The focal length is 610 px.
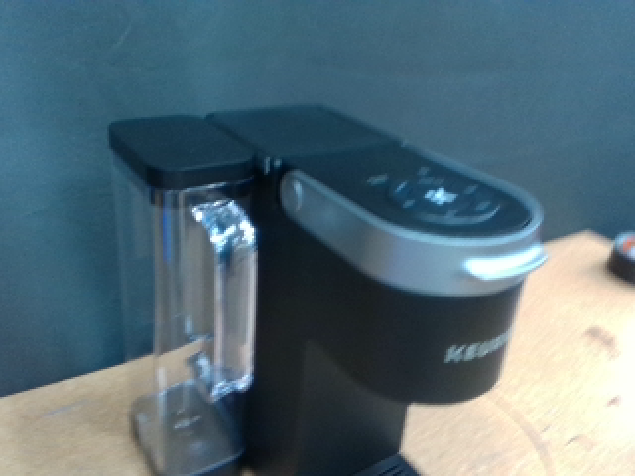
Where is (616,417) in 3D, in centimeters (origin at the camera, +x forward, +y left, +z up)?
(67.1, -31.6, -19.7)

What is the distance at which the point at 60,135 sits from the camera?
0.56 metres

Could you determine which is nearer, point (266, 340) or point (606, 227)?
point (266, 340)

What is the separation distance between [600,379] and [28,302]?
2.098ft

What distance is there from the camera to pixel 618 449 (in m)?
0.63

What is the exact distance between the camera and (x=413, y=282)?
0.34m

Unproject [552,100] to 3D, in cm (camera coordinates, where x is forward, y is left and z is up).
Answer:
(84.9, -31.3, 19.1)

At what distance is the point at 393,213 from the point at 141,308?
0.23m

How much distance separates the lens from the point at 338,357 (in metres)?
0.40

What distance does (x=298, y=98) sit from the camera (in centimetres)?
66.7

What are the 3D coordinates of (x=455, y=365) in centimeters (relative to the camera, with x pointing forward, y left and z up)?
(36.1, -7.6, -7.6)

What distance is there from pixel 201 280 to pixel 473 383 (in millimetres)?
193

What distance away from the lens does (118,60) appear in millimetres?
553

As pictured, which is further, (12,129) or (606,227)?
(606,227)

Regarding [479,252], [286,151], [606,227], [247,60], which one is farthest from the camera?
[606,227]

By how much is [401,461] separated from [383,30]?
436mm

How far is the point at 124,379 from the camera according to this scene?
66.1 cm

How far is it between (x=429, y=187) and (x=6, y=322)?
450mm

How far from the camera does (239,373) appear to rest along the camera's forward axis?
0.44 meters

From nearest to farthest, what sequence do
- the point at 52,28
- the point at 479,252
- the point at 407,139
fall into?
the point at 479,252 < the point at 52,28 < the point at 407,139

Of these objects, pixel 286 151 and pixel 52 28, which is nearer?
pixel 286 151

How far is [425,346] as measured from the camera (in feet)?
1.16

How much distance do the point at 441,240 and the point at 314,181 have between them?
101 mm
